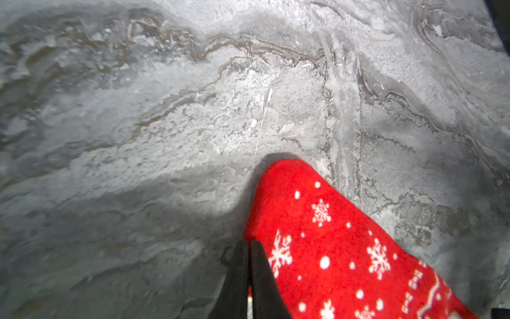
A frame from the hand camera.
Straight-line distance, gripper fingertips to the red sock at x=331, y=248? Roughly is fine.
5 centimeters
